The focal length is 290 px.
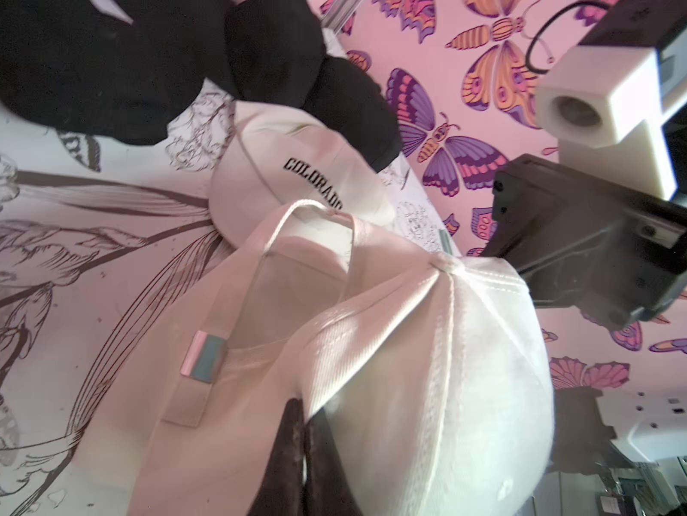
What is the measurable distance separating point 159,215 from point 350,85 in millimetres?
309

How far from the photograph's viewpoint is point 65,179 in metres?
0.190

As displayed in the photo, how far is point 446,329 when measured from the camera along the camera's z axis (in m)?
0.103

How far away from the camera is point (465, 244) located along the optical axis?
0.737 metres

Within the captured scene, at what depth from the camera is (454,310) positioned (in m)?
0.105

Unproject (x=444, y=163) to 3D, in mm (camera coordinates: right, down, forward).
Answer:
(223, -201, 687)

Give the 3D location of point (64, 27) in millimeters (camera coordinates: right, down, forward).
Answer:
(-185, -144, 166)

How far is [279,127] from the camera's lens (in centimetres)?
32.6

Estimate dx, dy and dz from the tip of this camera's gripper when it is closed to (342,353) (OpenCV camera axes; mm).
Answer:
(12, -20, 0)

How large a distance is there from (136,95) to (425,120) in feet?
1.975

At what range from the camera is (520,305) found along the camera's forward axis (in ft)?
0.396

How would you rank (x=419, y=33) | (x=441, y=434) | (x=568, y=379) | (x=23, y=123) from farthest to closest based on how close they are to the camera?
(x=568, y=379) → (x=419, y=33) → (x=23, y=123) → (x=441, y=434)

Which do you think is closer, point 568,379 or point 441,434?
point 441,434

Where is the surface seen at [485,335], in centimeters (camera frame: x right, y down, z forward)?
(4.8, 2.5, 10.8)

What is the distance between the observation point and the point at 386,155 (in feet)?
1.553

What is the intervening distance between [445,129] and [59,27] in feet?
2.134

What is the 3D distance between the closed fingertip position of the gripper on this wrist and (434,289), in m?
0.060

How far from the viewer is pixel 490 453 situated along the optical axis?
10.0 cm

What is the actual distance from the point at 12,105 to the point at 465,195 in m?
0.722

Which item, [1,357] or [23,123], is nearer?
[1,357]

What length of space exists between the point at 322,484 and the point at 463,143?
0.701 metres

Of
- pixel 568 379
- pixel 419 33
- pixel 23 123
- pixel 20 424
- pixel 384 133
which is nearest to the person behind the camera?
pixel 20 424

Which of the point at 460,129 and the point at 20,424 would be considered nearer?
the point at 20,424

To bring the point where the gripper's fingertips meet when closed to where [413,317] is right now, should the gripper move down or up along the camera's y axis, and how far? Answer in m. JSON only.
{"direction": "up", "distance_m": 0.029}

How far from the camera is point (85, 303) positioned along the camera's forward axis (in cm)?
17.7

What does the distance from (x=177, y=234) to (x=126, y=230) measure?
0.039 meters

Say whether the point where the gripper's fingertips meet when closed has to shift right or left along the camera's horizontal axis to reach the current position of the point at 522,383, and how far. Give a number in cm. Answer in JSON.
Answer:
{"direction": "right", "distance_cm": 7.5}
